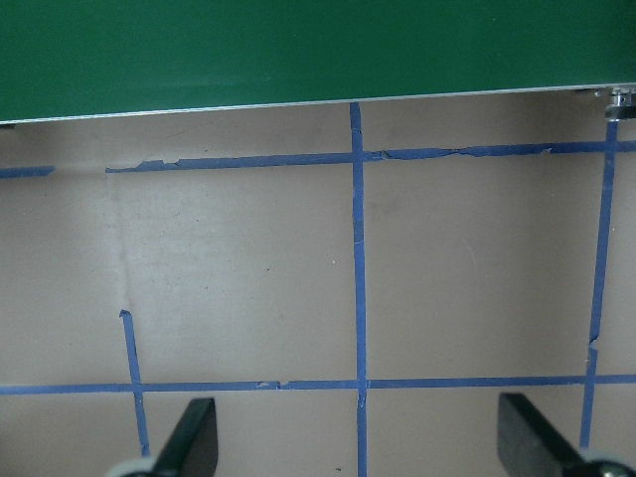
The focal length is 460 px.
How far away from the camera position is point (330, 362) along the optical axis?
49.4cm

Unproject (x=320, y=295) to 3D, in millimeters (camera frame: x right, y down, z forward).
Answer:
(0, 59, 479)

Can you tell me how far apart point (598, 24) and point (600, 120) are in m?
0.110

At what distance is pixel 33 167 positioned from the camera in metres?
0.464

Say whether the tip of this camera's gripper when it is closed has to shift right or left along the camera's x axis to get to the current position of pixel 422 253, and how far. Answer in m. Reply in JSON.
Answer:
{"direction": "right", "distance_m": 0.092}

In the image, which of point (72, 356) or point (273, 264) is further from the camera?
point (72, 356)

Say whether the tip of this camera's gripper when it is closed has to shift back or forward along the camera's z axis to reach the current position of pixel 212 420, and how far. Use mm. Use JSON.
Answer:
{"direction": "back", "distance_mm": 20}

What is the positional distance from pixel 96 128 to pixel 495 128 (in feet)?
1.263

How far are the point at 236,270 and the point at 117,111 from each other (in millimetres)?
187

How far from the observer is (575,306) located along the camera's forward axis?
1.539 ft

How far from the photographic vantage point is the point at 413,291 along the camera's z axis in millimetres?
474

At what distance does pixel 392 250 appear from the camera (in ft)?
1.528

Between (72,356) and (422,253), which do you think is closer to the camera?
(422,253)

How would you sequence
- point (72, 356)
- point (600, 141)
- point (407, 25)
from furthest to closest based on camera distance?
point (72, 356), point (600, 141), point (407, 25)

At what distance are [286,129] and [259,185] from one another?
6.0 centimetres

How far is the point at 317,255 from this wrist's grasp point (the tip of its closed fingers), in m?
0.313

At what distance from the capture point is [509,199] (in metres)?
0.450

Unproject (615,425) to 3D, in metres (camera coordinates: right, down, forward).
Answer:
(0.319, 0.202, 0.495)

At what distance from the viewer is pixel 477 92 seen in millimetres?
363

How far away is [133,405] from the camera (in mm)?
516

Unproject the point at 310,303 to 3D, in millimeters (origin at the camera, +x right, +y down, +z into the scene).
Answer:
(-10, 68, 481)

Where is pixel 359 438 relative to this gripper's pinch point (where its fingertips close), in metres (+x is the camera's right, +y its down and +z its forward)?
(0.032, 0.164, 0.351)

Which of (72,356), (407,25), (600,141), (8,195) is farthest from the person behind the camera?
(72,356)

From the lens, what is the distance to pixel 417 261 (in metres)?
0.467

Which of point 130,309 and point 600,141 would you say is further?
point 130,309

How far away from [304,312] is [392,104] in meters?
0.225

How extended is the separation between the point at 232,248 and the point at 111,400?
0.743ft
